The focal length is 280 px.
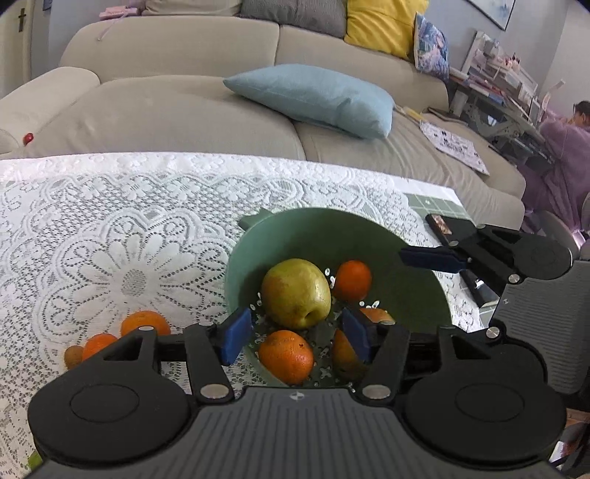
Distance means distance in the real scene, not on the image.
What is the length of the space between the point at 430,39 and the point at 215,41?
3.379 ft

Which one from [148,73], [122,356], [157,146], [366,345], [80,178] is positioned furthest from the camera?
[148,73]

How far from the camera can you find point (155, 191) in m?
0.36

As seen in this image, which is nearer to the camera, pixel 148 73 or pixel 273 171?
pixel 273 171

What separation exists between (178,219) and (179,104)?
425 millimetres

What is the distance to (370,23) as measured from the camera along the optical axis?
92.3 cm

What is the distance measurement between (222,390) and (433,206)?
57.9cm

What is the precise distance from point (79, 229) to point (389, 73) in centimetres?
135.2

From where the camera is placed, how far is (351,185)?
19.30 inches

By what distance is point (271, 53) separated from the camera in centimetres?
93.3

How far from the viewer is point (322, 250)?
0.954ft

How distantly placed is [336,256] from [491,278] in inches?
7.04

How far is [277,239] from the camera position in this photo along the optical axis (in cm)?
25.8

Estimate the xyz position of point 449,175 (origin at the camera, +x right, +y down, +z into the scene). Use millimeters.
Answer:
(462, -212, 720)

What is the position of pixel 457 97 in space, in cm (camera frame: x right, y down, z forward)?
(94.6, -87.3, 123.8)

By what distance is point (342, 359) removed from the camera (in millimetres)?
215

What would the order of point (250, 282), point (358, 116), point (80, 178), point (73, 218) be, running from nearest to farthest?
point (250, 282) < point (73, 218) < point (80, 178) < point (358, 116)

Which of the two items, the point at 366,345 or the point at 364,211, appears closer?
the point at 366,345

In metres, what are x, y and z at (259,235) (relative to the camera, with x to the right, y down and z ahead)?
(-0.031, -0.009, 0.236)

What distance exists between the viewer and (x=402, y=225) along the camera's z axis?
0.44 meters

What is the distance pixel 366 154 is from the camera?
63.0 cm

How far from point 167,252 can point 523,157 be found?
1.85 metres

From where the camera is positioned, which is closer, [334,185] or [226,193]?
[226,193]
